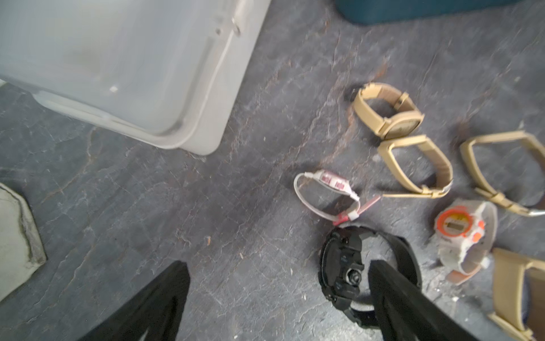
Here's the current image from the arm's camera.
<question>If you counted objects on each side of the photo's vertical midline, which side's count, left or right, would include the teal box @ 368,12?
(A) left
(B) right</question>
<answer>(B)</answer>
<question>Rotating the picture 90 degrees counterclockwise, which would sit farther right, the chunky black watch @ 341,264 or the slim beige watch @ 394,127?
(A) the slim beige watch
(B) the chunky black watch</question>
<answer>(B)</answer>
